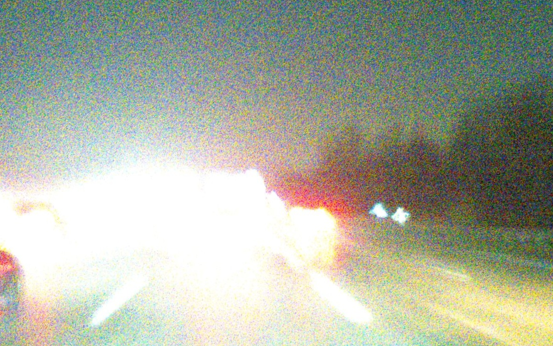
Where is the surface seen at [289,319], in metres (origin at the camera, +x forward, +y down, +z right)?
(11.14, 1.92, 0.17)

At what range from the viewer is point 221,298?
1319cm

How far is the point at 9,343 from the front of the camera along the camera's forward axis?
9.05 metres

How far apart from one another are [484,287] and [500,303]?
2.99 meters

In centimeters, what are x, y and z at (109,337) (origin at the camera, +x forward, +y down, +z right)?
(936, 183, -196)

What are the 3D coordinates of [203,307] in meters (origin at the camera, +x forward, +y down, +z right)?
(12.31, 1.96, -1.11)

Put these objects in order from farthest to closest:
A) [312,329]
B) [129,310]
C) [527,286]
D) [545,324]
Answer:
[527,286], [129,310], [545,324], [312,329]

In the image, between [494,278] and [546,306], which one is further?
[494,278]

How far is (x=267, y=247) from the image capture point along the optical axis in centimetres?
2155

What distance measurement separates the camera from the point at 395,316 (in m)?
11.6

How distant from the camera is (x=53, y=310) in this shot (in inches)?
466

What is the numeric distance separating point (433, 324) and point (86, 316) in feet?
15.8

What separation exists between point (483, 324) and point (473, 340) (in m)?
1.77

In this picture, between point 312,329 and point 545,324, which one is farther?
point 545,324

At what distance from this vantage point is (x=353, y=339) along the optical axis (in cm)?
943

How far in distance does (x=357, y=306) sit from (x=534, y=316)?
2.61 metres

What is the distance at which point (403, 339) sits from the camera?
9494 millimetres

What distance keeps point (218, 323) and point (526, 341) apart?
386cm

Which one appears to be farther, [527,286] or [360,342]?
[527,286]

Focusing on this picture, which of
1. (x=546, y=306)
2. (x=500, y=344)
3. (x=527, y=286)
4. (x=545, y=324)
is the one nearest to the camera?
(x=500, y=344)

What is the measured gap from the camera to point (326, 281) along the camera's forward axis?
16.9 metres

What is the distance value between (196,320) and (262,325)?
118 cm

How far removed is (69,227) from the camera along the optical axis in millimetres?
27925
